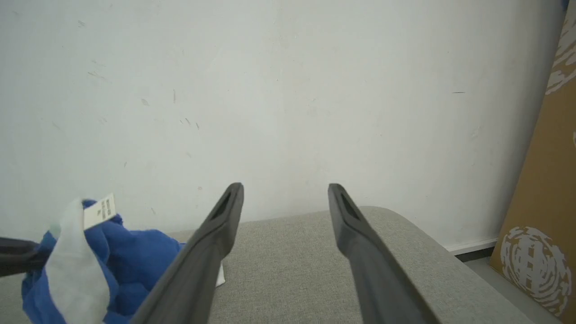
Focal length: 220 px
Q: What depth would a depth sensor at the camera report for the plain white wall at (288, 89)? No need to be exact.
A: 499 mm.
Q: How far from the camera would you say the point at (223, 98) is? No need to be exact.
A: 484 mm.
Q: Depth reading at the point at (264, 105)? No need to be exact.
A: 502 mm.
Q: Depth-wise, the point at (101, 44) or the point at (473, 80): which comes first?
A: The point at (101, 44).
